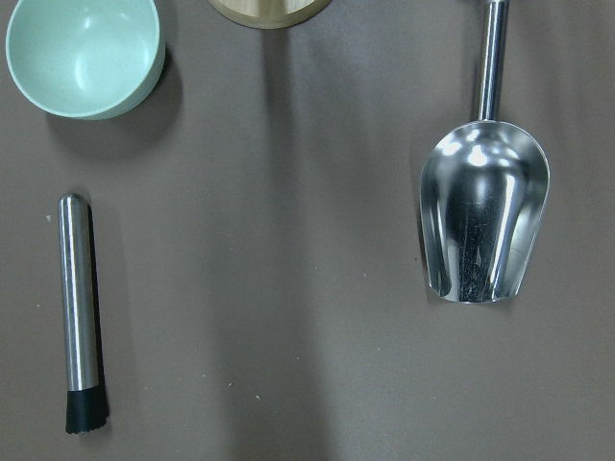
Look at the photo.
- Identify whichever of the spot at pixel [596, 411] and the spot at pixel [20, 146] lies farther from the camera.
- From the camera's viewpoint, the farther of the spot at pixel [596, 411] and the spot at pixel [20, 146] is the spot at pixel [20, 146].
- Estimate depth: the spot at pixel [392, 441]. [cm]
- The z-distance from the camera to the spot at pixel [392, 441] is 37.2 centimetres.
- Is the spot at pixel [259, 138] at less than 84 centimetres from the camera? Write 1 for yes and 0 for no.
- 1
- Depth of the spot at pixel [268, 278] from the viewer (cm)?
- The picture puts the spot at pixel [268, 278] at a depth of 39.1 centimetres.
- What's the camera's distance to the spot at pixel [17, 247] (cm)?
- The spot at pixel [17, 247] is at a depth of 41.6 centimetres.
- Find the distance between the spot at pixel [259, 138] and the spot at pixel [392, 441]. [cm]
- The Euclidean distance from the spot at pixel [259, 138] to the spot at pixel [392, 441] measures 28.5 centimetres.
- depth of the spot at pixel [5, 120]
[cm]
- The spot at pixel [5, 120] appears at a camera distance of 42.6 centimetres.
